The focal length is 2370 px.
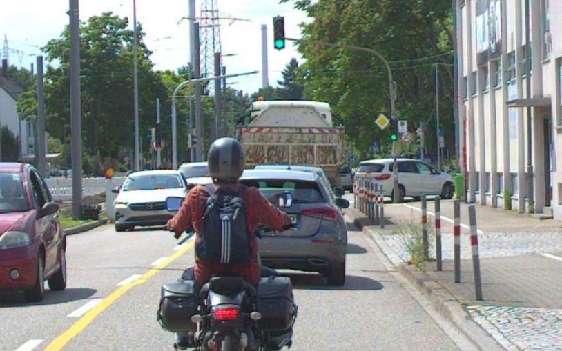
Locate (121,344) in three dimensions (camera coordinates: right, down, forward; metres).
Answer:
(-1.28, 1.35, 19.06)

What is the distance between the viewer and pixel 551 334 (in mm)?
19717

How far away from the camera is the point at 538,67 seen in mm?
60060

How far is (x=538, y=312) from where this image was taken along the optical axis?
22.1 meters

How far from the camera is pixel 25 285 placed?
25.2 m

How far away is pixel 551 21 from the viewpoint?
2195 inches

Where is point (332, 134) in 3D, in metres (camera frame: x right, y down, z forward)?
(1.22, -0.96, 55.63)

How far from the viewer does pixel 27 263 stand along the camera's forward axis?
82.7 feet

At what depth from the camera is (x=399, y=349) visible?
18.7 m

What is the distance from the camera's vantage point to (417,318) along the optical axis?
22.7 meters

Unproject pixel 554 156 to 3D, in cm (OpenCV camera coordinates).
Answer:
(647, -45, 5590)

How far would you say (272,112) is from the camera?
2443 inches
